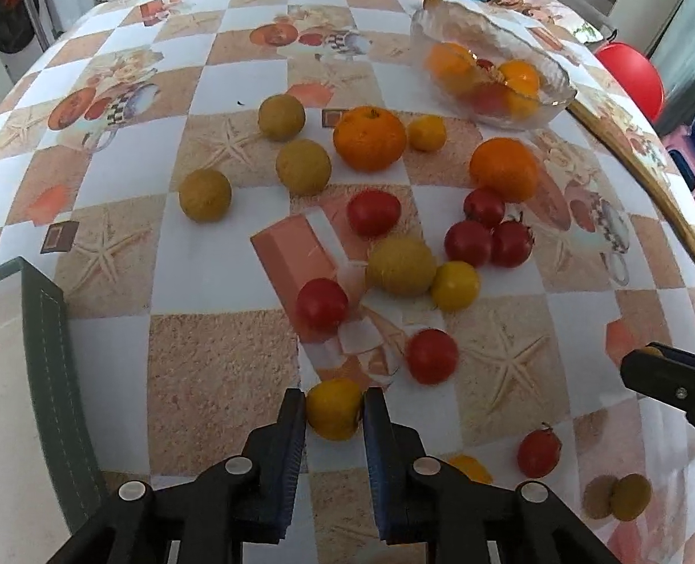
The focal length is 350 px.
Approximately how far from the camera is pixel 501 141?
16.3 centimetres

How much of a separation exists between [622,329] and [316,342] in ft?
0.599

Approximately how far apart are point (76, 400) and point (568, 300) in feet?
0.801

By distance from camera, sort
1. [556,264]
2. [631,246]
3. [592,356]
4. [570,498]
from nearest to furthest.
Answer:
[570,498], [592,356], [556,264], [631,246]

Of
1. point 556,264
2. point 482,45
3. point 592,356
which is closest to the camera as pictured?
point 592,356

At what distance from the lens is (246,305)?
142 mm

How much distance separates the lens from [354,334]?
143 millimetres

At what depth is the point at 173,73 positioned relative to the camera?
0.209 meters

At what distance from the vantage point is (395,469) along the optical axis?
0.074 m

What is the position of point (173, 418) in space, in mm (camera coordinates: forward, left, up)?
(118, 68, -52)

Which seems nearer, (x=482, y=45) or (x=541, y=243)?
(x=541, y=243)

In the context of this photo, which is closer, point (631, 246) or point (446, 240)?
point (446, 240)

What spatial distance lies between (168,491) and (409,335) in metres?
0.110

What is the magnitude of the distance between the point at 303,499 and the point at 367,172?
0.158 meters

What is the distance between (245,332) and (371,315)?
0.053m

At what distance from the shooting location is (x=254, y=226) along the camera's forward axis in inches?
6.26

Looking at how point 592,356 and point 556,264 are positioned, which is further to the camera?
point 556,264

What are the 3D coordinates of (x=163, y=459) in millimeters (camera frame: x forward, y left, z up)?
(110, 71, -68)

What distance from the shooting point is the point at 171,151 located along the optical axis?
0.570ft

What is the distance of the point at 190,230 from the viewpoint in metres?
0.154

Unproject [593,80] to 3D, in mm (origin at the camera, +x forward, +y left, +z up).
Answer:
(318, -319, 269)

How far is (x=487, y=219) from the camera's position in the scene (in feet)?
0.535

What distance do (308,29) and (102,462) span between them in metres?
0.340
